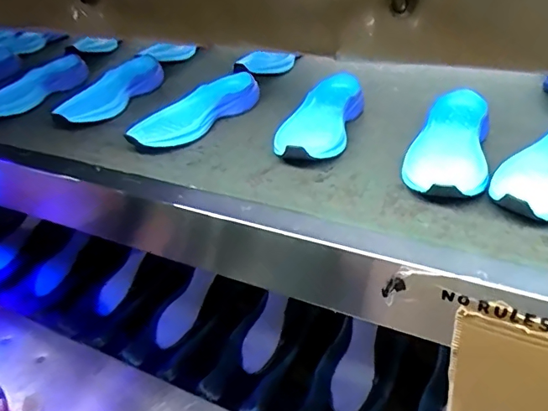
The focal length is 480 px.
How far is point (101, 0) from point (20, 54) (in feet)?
3.702

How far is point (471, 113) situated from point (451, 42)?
45.4cm

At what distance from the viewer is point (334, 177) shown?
0.597 m

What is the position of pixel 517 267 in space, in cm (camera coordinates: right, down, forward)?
(22.7, 5.7, 43.9)

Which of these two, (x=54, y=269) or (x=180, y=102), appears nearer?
(x=180, y=102)

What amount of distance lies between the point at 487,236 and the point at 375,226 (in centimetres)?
11.3

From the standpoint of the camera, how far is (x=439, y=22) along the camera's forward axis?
22.2cm

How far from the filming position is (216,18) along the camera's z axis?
1.386ft

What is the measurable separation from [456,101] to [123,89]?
1.854 feet

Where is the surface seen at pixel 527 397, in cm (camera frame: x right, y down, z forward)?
(22.6, 17.1, 42.1)

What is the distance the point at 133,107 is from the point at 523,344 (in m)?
0.732

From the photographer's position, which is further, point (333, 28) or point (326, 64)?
point (326, 64)

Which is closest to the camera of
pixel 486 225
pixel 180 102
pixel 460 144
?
pixel 486 225

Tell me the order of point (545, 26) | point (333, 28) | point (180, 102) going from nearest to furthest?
point (545, 26) → point (333, 28) → point (180, 102)

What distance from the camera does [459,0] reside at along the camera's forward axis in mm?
216

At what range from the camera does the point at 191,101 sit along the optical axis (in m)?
0.765

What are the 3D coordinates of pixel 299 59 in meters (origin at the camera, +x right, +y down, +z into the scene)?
(0.051, -0.296, 0.966)

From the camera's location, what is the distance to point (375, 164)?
0.608 m

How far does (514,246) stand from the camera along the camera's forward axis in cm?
46.0

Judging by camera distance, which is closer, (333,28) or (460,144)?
(333,28)

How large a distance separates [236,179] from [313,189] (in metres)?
0.106

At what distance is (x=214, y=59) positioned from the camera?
1.078 meters

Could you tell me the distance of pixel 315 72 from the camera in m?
0.946
